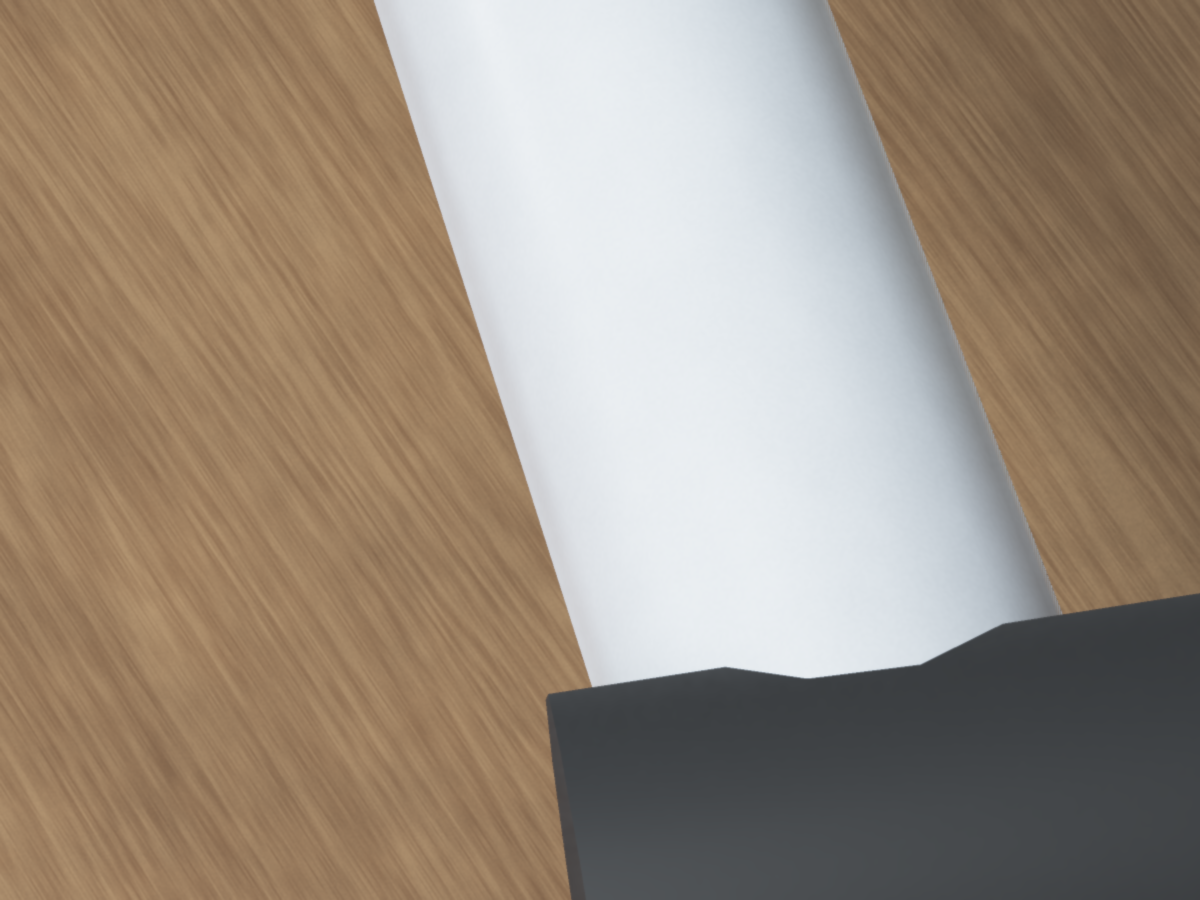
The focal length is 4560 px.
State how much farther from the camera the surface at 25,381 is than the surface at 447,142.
Around 1.7 feet deeper.
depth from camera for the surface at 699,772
About 2.0 feet.
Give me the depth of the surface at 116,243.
About 4.1 feet from the camera.
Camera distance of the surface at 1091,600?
I'd estimate 4.0 feet.
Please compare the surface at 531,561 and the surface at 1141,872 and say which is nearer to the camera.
The surface at 1141,872.
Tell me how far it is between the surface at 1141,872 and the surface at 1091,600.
approx 2.0 feet
